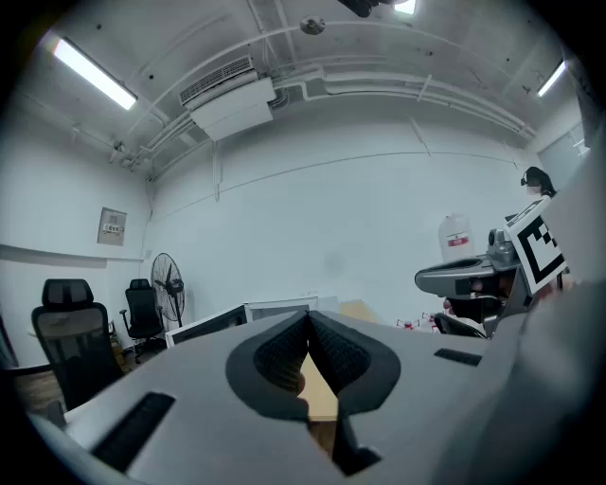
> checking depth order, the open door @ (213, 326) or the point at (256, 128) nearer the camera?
It looks like the open door @ (213, 326) is nearer.
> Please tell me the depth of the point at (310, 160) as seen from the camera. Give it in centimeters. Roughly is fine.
Estimated at 140cm.
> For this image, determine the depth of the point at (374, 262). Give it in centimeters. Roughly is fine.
Maybe 117cm.
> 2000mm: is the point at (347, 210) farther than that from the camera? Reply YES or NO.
NO
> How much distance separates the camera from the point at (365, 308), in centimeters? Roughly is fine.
It's about 94cm away.
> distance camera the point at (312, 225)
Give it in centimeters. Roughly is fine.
The point at (312, 225) sits about 130cm away.
